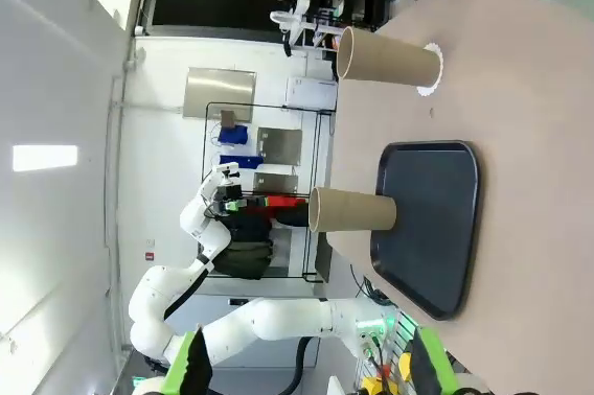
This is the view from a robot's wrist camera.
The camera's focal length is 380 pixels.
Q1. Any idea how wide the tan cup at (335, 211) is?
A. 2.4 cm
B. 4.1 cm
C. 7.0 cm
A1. C.

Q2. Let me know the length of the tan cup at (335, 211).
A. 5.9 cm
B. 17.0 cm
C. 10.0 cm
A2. B.

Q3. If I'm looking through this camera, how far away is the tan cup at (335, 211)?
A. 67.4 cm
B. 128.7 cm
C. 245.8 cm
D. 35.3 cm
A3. A.

